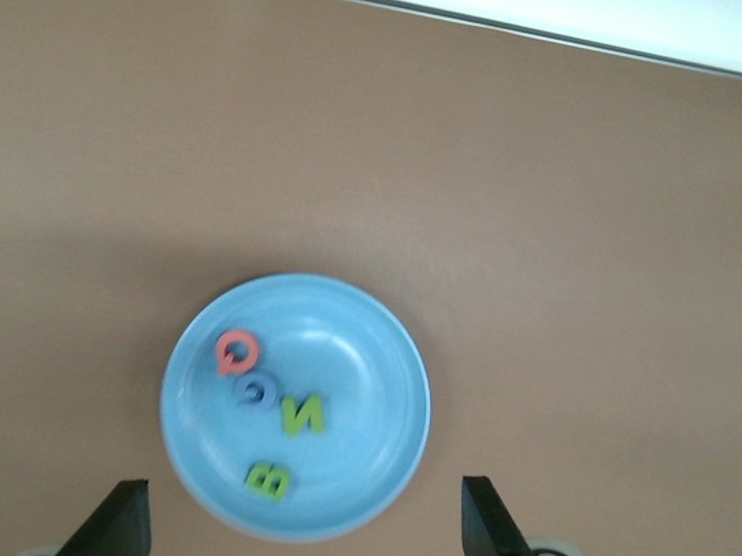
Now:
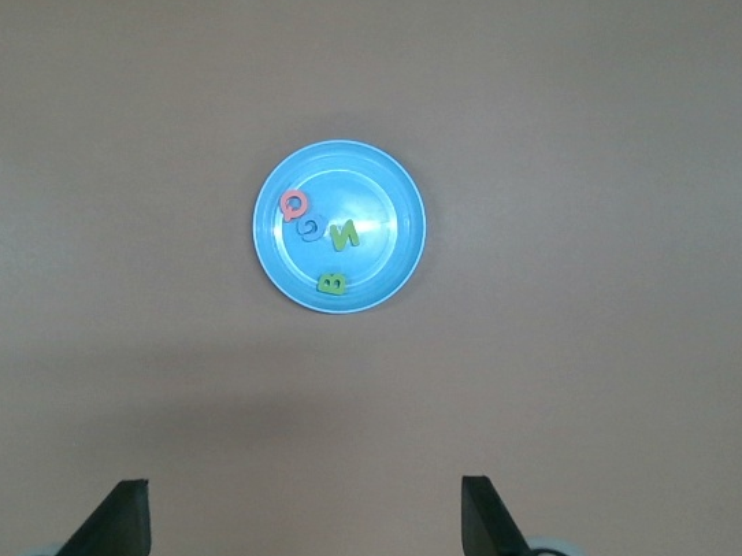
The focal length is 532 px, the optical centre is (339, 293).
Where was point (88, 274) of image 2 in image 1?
out of view
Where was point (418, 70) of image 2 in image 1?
[466, 191]
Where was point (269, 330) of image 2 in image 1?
[161, 526]
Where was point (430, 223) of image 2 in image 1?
[433, 421]
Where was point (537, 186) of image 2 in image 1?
[600, 400]
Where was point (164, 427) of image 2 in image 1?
out of view
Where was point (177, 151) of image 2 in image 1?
[79, 232]
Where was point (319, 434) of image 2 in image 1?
out of view
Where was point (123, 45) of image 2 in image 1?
[30, 54]
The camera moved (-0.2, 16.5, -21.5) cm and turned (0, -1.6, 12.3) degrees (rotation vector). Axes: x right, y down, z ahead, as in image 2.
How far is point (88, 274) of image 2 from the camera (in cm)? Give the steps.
Match in image 1: out of view, so can't triangulate
Estimated depth ≈ 63.4 cm
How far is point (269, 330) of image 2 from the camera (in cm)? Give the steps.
Match in image 1: (161, 526)
Lens distortion: small
With the camera's turn undone = (161, 526) rotated by (0, 1.6, -12.3) degrees = (230, 555)
Shift in y = 555 - 330 = 225 px
Pixels from centre = 555 - 293 = 262 px
Depth = (focal length * move down - pixels from centre * move ahead) / shift = (532 * 16.5 - 262 * (-21.5)) / 225 = (8778 - (-5633)) / 225 = 14411 / 225 = 64.0 cm
